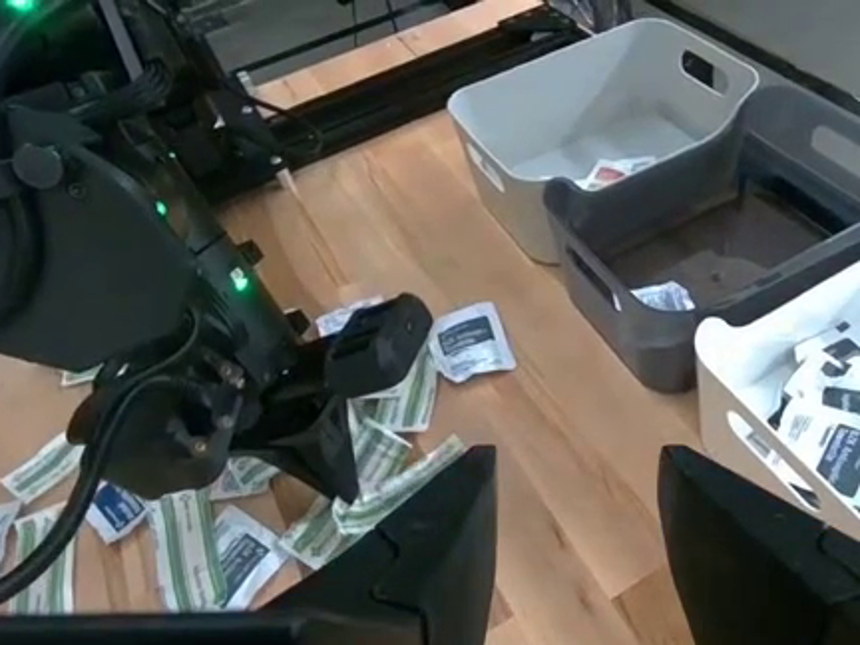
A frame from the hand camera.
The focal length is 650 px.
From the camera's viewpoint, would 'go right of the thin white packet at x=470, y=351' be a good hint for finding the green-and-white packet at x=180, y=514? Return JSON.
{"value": "no"}
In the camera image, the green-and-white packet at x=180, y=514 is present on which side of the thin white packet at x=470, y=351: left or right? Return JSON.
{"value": "left"}
